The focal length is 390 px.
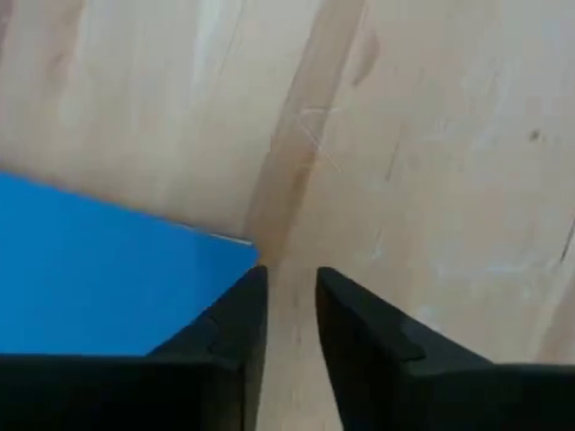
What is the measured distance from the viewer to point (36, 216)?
12.4cm

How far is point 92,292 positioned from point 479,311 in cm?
13.1

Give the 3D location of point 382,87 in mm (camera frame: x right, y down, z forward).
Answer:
(31, -42, 129)

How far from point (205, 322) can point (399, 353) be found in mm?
34

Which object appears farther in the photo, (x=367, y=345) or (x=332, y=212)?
(x=332, y=212)

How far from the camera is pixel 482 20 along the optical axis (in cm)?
12.9

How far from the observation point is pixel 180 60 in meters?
0.127

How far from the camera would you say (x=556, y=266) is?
0.445ft

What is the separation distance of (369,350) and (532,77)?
0.363 ft

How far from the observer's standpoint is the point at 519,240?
0.441 feet

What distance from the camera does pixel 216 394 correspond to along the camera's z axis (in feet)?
0.119

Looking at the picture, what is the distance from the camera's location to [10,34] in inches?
4.92

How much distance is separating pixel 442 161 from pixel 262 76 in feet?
0.215

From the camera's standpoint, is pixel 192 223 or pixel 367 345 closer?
pixel 367 345

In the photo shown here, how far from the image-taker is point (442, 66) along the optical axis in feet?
0.424

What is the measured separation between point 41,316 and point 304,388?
0.313 ft

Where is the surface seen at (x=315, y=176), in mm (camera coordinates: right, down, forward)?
(9, -13, 131)

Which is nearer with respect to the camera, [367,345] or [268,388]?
[367,345]

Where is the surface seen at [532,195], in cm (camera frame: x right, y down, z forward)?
(8.0, -0.6, 13.3)

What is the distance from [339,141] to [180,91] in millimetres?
56

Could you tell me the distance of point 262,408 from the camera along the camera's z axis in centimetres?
13.8
